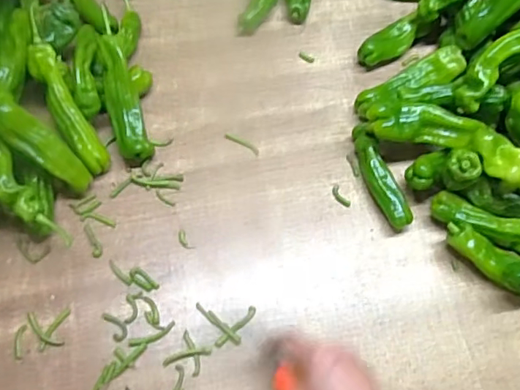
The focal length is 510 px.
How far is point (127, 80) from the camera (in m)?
0.59
